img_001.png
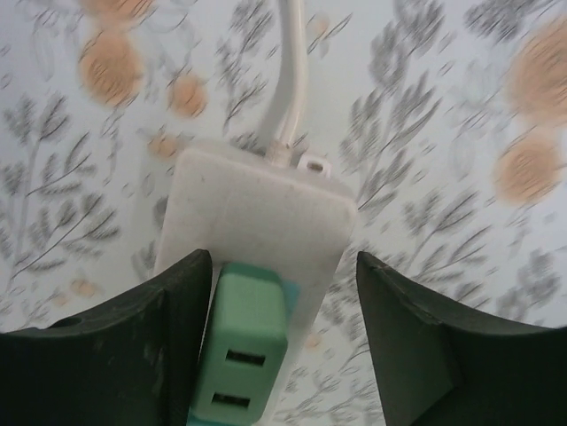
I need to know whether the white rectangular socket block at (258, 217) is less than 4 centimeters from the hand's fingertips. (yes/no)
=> Yes.
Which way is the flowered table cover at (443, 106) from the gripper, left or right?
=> Right.
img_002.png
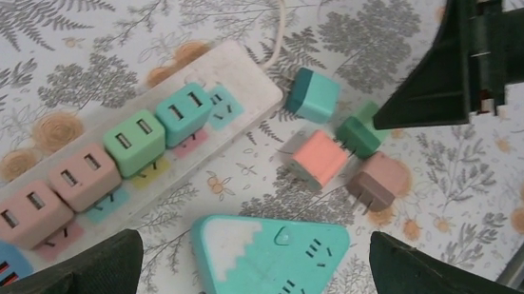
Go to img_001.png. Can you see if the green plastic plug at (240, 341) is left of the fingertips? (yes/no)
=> Yes.
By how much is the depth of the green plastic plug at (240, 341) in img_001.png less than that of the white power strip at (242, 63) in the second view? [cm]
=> 23.5 centimeters.
